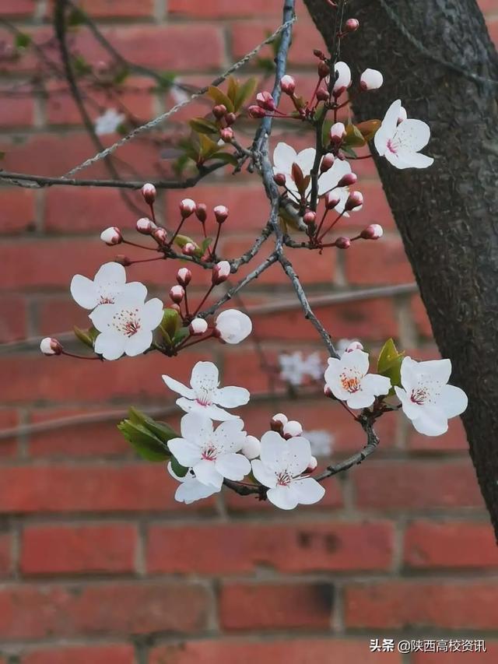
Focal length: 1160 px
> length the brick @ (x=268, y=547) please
9.4 inches
